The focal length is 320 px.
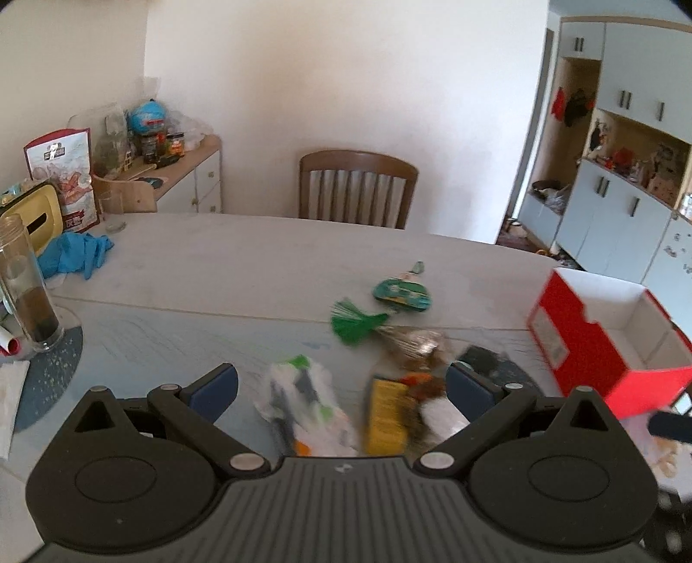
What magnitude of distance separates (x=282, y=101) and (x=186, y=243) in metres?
0.820

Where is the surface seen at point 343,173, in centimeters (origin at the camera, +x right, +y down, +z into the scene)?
(0.2, -45.3, 122.2)

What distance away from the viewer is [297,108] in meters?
1.099

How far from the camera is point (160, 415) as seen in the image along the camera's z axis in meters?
0.075

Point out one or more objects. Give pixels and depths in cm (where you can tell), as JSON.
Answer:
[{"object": "red box", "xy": [580, 351], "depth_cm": 33.6}, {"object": "yellow tissue box", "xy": [34, 218]}, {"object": "red-and-white bag", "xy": [65, 177]}, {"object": "white bag", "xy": [302, 402], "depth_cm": 26.9}, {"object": "glass jar", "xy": [28, 290]}]

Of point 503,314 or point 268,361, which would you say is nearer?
point 268,361

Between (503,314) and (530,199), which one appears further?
(530,199)

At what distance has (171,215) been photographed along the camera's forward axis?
0.640m

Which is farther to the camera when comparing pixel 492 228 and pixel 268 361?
pixel 492 228

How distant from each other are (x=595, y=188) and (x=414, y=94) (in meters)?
1.861

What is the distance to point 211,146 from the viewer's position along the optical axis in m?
1.098

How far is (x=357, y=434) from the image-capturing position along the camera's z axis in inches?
11.77

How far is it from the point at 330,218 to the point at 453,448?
1.282 meters

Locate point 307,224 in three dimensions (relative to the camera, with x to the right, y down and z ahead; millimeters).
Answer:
(-73, -133, 659)

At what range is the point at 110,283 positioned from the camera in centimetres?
43.1

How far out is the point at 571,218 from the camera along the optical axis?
2.192 m

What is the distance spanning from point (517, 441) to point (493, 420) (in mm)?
12

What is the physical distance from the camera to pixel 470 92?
1.076 metres
